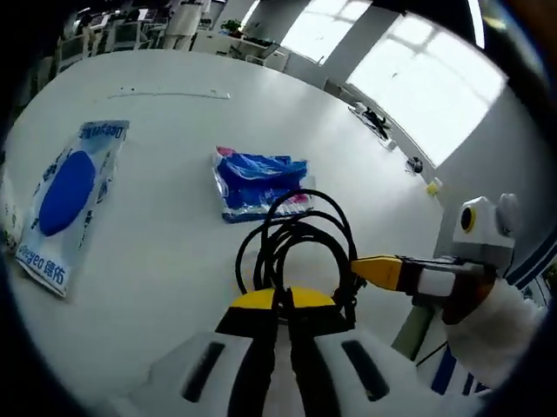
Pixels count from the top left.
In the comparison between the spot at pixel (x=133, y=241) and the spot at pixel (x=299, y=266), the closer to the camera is the spot at pixel (x=133, y=241).
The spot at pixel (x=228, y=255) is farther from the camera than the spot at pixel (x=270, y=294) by 65 millimeters.
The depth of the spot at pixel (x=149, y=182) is 164 millimeters.
